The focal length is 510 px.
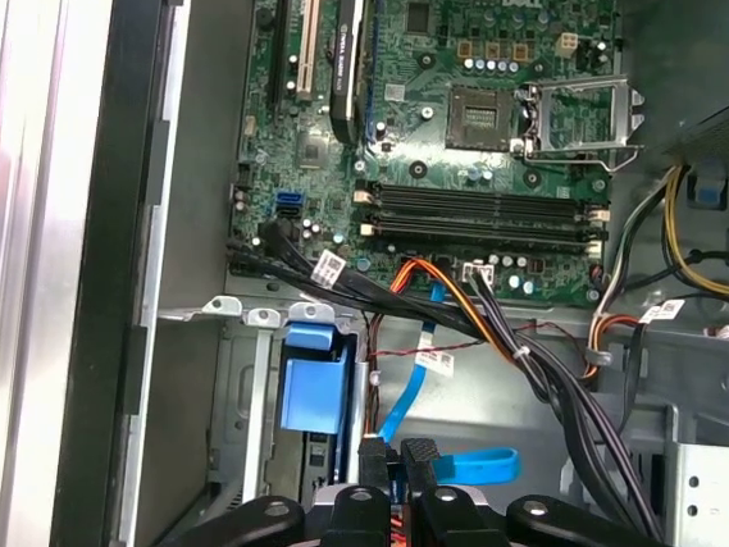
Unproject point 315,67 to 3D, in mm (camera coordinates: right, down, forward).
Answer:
(-32, -137, 336)

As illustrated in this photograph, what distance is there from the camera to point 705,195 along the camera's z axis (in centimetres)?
33.9

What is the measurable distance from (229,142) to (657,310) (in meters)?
0.263

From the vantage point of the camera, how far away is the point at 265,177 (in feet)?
1.114

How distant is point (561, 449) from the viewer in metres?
0.343

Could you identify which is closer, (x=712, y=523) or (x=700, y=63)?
(x=712, y=523)

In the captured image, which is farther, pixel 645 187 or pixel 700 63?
pixel 645 187

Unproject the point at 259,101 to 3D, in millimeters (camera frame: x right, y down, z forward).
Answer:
(-71, -117, 342)

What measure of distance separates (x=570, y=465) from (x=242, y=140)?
0.933ft

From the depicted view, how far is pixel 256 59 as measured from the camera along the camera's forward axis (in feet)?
1.129

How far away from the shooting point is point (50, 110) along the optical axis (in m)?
0.371

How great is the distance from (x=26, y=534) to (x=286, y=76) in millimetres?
368

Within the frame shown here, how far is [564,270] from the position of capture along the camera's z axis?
0.331 metres

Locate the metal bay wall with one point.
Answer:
(244, 390)

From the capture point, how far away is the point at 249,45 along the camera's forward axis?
1.134ft

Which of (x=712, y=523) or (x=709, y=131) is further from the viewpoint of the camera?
(x=709, y=131)

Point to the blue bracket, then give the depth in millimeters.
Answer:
(310, 382), 192 millimeters

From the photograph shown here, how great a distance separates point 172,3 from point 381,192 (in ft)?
0.557

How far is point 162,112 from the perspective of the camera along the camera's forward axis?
7.36 inches
